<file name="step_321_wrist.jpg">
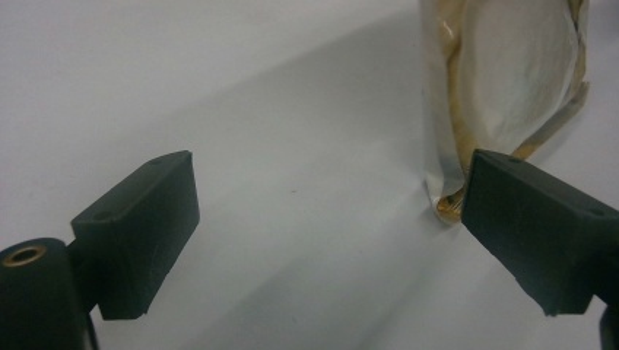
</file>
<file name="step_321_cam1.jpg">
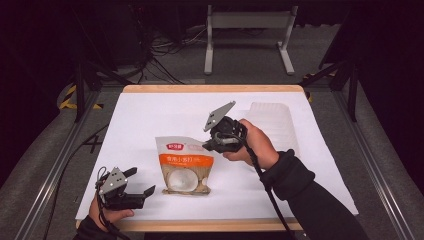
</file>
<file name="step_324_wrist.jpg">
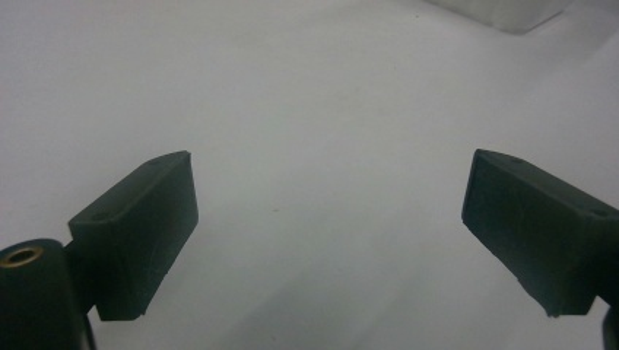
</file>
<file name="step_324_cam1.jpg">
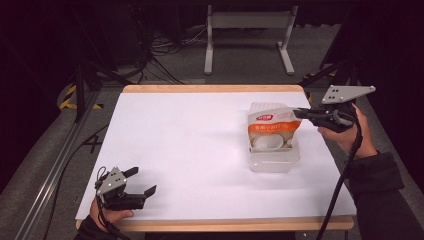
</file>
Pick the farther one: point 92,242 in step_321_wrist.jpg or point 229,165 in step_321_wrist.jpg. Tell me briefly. Point 229,165 in step_321_wrist.jpg.
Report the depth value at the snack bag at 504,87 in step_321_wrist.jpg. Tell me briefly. Roughly 12.1 cm from the viewpoint.
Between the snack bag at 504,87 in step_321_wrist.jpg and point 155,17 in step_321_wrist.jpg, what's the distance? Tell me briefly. Close to 27.3 cm.
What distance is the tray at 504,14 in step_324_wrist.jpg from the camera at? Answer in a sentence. It's 31.1 cm away.
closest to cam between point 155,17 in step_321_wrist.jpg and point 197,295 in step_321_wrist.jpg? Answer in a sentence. That's point 197,295 in step_321_wrist.jpg.
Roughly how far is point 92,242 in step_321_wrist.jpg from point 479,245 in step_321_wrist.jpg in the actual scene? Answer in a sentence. It's about 14.0 cm.
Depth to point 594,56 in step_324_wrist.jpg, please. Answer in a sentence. I'd estimate 29.4 cm.
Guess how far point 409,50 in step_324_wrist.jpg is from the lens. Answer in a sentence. It's 28.1 cm away.
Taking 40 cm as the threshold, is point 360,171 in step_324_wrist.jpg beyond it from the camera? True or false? false
